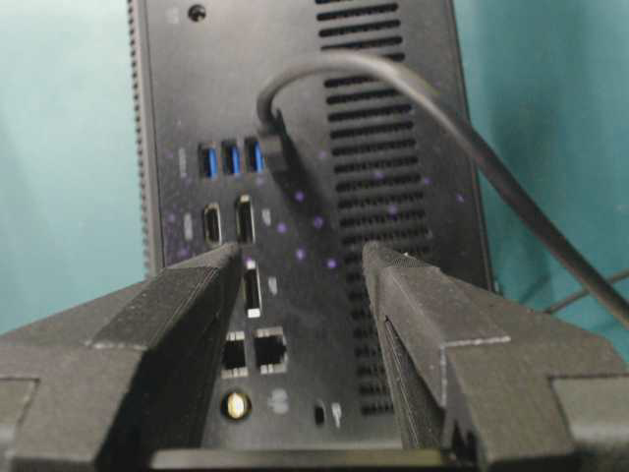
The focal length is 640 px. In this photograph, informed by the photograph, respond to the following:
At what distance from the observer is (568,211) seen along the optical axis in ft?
1.286

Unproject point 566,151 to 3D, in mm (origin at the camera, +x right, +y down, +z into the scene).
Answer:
(158, -58, 396)

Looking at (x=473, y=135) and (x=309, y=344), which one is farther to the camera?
(x=309, y=344)

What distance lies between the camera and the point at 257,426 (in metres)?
0.215

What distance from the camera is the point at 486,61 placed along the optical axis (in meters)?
0.409

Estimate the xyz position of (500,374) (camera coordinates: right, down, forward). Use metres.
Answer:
(0.024, 0.016, 0.081)

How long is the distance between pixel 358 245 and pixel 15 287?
0.281m

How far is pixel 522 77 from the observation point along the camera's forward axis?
405 millimetres

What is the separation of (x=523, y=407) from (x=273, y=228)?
153 mm

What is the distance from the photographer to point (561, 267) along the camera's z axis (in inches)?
15.32

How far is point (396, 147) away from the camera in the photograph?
8.84 inches

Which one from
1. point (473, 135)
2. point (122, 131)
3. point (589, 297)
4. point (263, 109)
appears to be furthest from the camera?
point (122, 131)

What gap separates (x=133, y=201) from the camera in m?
0.413

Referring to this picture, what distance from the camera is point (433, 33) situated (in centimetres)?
22.7

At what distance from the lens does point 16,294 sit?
0.409 meters

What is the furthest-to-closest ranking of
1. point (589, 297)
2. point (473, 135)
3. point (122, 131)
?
point (122, 131) > point (589, 297) > point (473, 135)

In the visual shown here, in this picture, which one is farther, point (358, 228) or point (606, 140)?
point (606, 140)

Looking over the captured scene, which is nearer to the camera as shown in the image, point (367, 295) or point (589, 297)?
point (367, 295)

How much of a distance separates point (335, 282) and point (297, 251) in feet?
0.056

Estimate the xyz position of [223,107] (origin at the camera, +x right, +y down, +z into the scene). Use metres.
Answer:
(-0.031, -0.049, 0.229)

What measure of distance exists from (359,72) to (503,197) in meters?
0.043
